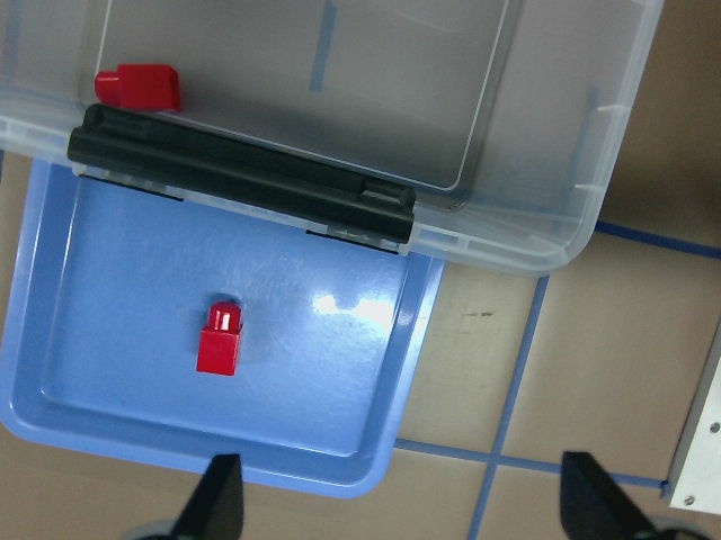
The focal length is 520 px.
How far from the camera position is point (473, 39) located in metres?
0.434

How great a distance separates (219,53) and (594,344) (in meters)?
0.422

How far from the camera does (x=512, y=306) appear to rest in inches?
18.95

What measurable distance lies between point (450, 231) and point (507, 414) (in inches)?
11.01

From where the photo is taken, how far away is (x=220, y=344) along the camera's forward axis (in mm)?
425

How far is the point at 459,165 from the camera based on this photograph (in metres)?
0.450

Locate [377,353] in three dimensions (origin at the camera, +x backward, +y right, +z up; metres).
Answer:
(-0.474, 0.012, -0.077)

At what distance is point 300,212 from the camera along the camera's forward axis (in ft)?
0.911

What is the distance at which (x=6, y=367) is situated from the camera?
0.418m

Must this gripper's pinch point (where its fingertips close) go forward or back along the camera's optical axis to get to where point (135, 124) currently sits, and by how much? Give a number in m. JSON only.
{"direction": "forward", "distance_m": 0.106}

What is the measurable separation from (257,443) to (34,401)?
0.190 meters

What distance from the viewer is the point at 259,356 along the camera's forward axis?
46.3 centimetres

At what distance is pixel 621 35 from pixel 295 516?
46.8 cm

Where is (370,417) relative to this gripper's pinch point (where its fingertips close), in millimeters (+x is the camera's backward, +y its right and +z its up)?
(-319, -7, -78)

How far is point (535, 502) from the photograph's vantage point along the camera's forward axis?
0.519 metres

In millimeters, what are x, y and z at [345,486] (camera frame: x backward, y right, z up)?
(-460, -18, -192)

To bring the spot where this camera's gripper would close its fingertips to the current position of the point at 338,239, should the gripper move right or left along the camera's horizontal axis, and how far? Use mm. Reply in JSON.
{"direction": "left", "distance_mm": 27}

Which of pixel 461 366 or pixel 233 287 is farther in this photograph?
pixel 461 366

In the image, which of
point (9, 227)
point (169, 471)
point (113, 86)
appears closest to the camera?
point (113, 86)

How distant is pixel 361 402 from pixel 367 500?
10.0cm

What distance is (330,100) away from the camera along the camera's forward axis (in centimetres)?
42.9

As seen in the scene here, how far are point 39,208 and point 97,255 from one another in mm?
56

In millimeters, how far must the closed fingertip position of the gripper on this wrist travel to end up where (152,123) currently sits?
210

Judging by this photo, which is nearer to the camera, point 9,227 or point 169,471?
point 9,227

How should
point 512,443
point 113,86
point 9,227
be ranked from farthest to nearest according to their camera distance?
1. point 512,443
2. point 9,227
3. point 113,86

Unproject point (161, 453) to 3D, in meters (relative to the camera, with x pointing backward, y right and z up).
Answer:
(-0.442, -0.173, -0.157)

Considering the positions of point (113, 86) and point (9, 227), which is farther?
point (9, 227)
